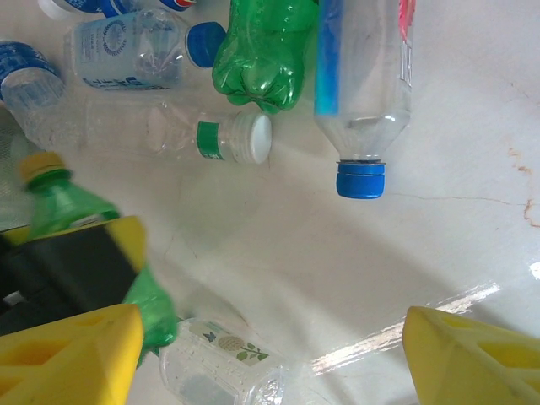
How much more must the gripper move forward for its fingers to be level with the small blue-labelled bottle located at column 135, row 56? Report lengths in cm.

21.8 cm or so.

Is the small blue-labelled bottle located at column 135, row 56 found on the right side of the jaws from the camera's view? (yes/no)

No.

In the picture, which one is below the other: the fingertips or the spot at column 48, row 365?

The spot at column 48, row 365 appears below the fingertips in the picture.

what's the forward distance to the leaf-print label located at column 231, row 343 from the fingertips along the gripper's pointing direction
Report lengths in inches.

That'd be 4.9 in.

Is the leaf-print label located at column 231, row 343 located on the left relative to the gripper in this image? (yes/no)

Yes.

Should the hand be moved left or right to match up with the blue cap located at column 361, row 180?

Pretty sure it's right.

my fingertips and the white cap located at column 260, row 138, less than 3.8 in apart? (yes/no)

No.

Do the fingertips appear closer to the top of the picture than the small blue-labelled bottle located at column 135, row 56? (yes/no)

No.

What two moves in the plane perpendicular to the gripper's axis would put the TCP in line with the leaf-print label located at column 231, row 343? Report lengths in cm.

Move 3.3 cm left and 15.7 cm down.

